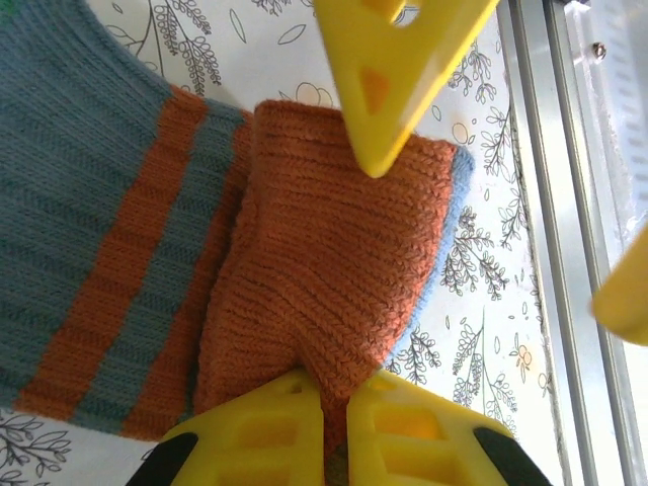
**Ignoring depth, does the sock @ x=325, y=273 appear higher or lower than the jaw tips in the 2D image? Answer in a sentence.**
In the 2D image, the sock @ x=325, y=273 appears higher than the jaw tips.

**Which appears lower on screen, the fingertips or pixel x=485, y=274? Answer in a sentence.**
In the frame, the fingertips appear lower than pixel x=485, y=274.

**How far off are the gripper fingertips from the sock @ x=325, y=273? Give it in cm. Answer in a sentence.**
The sock @ x=325, y=273 is located 3.2 cm from the end effector's fingertips.

